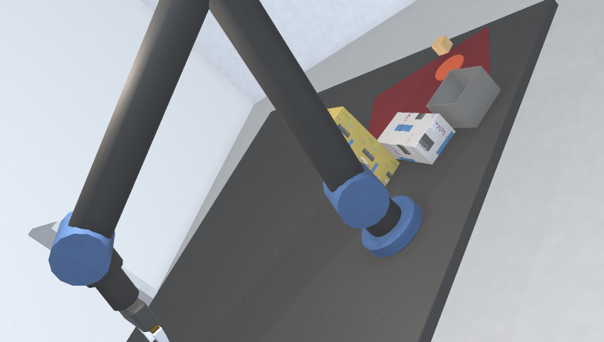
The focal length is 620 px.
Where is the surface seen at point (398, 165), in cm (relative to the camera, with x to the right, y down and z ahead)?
(23.1, -1.3, 148.3)

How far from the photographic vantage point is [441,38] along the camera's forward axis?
1.682 m

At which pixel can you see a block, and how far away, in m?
(442, 45), 1.668 m

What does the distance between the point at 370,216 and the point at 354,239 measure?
200 mm

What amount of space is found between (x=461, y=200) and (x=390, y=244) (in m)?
0.166

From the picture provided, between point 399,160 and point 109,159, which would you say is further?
point 399,160

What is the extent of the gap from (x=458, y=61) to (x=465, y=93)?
296 millimetres

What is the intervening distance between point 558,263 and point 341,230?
2.660ft

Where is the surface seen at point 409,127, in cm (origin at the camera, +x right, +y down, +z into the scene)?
(24.9, -9.9, 142.6)

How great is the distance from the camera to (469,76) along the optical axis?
4.599 feet

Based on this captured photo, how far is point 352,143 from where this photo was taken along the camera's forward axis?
4.650 ft

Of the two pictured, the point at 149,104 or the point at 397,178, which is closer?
the point at 149,104

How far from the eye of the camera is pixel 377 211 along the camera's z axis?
122.3cm

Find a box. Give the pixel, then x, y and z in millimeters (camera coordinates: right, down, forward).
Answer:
(417,137), at (256, -75, 1375)

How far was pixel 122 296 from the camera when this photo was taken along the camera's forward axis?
1198 mm

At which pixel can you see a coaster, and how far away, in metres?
(448, 65), 1.620 metres

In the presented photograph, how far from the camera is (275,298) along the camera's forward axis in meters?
1.496

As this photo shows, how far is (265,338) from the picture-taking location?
1.412 meters

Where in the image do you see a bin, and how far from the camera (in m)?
(469,100), 1.335 m

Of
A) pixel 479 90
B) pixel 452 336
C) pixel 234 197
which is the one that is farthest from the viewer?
pixel 234 197

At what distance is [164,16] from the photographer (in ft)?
3.399
